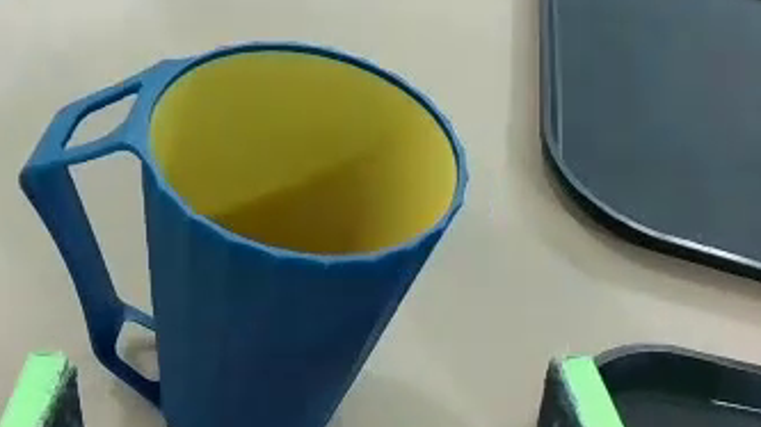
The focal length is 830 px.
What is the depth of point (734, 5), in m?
0.574
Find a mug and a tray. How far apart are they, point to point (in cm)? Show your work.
Mug: pixel (302, 179), depth ≈ 24.4 cm
Tray: pixel (709, 117), depth ≈ 45.1 cm
Difference across the image ≈ 24.2 cm
Depth difference = 45.1 − 24.4 = 20.7 cm
Total distance = √(difference across the image² + depth difference²) = √(24.2² + 20.7²) = 31.8 cm
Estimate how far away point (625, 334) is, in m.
0.320
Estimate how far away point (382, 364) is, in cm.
29.2
